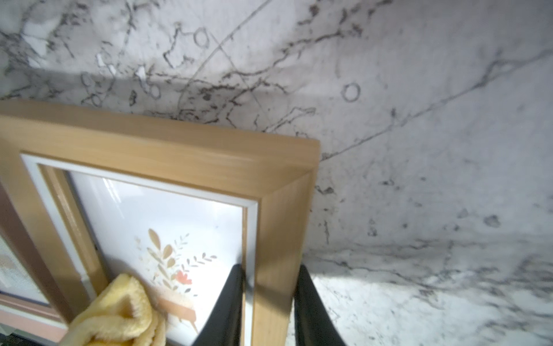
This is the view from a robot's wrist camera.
### Judging from the image, how far is the surface at (166, 246) from the surface at (438, 219)? (in cm)
12.3 cm

### Which is nearer to the camera, would you say: the surface at (122, 44) or the surface at (166, 246)?
the surface at (122, 44)

### Quick check: how far is the surface at (66, 82) from the surface at (405, 183)? (in cm)
14.4 cm

### Taking 3 cm as the threshold, is the surface at (426, 199) beyond it from the camera?
yes

### How far back from the lens is the surface at (235, 123)? (in cm)
7.5 cm

### depth of the surface at (438, 219)
(in cm)
7.2 cm

